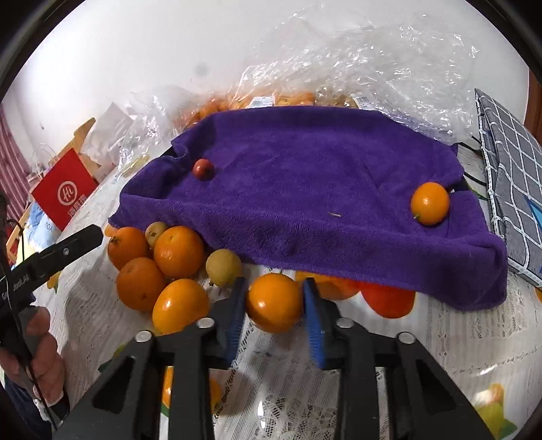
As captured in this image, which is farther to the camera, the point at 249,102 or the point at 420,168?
the point at 249,102

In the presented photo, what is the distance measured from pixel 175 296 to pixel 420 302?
0.152m

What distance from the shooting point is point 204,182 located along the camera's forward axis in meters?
0.214

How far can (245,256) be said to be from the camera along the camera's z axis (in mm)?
145

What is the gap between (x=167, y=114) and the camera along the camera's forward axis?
12.37 inches

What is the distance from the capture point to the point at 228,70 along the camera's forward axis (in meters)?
0.372

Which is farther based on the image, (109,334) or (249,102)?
(249,102)

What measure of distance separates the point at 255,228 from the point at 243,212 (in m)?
0.012

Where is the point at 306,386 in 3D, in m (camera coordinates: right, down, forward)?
(0.017, 0.084, 0.089)

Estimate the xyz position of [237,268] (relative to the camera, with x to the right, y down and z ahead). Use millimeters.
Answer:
(-24, 25, 133)

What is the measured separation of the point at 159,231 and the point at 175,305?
75 mm

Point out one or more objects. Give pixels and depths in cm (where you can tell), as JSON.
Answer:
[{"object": "tablecloth", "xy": [452, 338]}, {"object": "purple towel", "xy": [305, 190], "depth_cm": 18.1}, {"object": "orange", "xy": [274, 303], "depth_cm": 9.7}]

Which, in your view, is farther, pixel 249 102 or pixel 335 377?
pixel 249 102

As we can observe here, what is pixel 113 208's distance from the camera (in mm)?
236

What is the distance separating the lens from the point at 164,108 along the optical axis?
0.309 metres

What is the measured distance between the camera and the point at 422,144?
17.8 centimetres

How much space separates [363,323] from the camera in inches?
4.23

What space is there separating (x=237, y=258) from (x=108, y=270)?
152 millimetres
